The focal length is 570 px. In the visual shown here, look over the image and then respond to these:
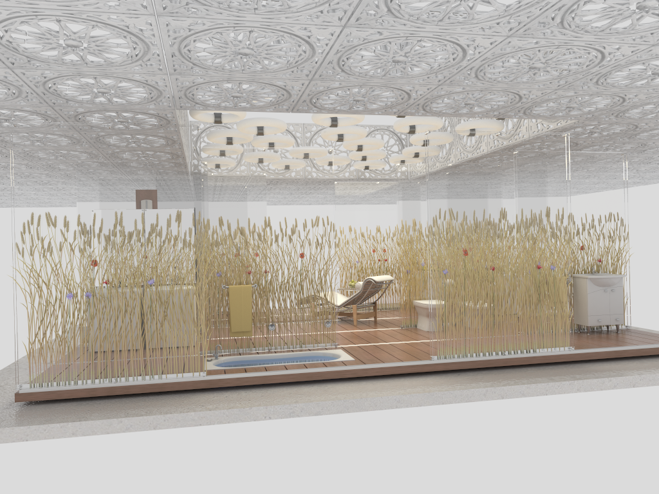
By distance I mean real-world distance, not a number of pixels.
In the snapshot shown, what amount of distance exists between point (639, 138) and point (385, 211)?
4.75 m

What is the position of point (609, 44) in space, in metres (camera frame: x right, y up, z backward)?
(2.11, 1.53, -4.29)

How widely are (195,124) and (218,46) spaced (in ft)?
27.0

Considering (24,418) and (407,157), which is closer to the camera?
(24,418)

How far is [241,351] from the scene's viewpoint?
7.22 m

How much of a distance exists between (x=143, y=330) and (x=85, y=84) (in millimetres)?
2416

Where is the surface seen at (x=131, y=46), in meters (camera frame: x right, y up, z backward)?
(-1.42, 1.44, -4.10)

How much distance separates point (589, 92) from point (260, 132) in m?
4.49

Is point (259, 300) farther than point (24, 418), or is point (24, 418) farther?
point (259, 300)

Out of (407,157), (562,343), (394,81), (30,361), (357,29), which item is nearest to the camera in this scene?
(357,29)

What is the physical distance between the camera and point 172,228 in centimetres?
584

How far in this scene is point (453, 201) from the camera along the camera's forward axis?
6.50 meters

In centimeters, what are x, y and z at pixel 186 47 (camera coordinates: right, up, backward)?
(-104, 145, -414)

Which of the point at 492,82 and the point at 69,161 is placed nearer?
the point at 492,82

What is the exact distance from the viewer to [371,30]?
3907 mm

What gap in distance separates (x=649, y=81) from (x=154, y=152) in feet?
15.8

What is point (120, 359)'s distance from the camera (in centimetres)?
573

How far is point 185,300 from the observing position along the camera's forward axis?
19.2 ft

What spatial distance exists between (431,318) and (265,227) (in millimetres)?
2380

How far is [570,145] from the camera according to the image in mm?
8850

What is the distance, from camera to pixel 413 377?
21.0 feet

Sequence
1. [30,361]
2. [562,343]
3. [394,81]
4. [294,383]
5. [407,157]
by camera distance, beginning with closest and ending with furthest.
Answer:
1. [394,81]
2. [30,361]
3. [294,383]
4. [562,343]
5. [407,157]

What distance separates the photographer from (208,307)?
7133 millimetres
